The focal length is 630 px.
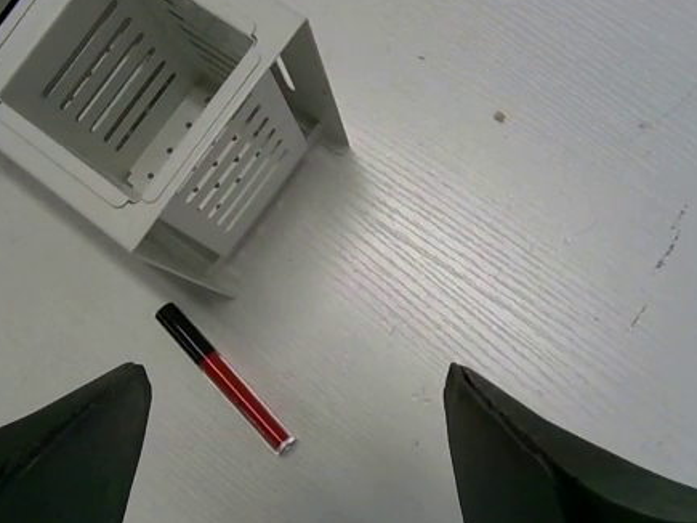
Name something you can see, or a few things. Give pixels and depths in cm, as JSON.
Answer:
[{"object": "white organizer", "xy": [114, 76], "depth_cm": 29.2}]

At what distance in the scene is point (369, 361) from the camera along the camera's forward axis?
0.335m

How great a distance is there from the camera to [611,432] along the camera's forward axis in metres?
0.313

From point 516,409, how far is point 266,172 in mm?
221

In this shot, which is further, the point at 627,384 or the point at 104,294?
the point at 104,294

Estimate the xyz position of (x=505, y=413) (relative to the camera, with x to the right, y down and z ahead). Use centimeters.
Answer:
(2.8, 2.7, 11.1)

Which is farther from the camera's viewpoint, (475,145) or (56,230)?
(56,230)

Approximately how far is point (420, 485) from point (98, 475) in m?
0.236

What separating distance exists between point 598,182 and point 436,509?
19.0cm

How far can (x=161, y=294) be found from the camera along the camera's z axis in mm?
357

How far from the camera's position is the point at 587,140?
0.342 meters

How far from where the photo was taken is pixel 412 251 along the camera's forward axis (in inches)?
13.50

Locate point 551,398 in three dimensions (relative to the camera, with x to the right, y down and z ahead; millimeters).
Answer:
(104, 70, 319)

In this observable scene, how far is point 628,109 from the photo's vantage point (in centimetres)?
34.2

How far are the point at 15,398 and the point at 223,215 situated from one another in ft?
0.596

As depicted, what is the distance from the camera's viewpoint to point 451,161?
349mm

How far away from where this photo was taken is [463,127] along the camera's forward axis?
35.1 centimetres

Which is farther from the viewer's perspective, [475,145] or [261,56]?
[475,145]
